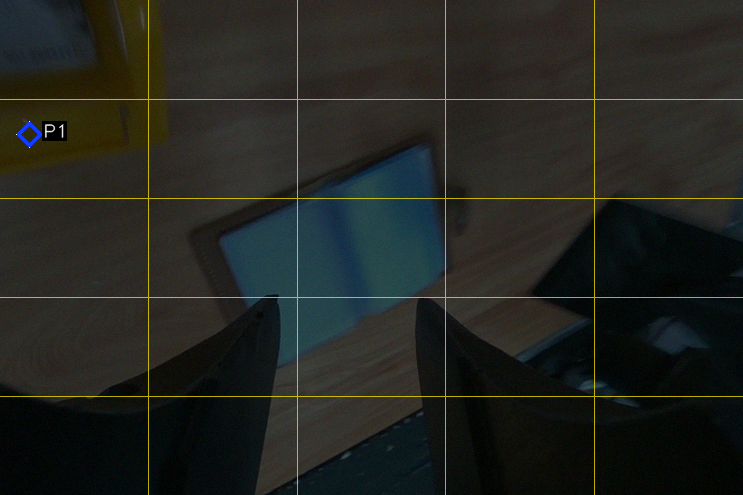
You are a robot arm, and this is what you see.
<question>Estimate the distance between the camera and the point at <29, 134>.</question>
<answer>About 5.8 inches.</answer>
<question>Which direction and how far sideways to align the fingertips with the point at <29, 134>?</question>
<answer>4.2 inches to the left.</answer>
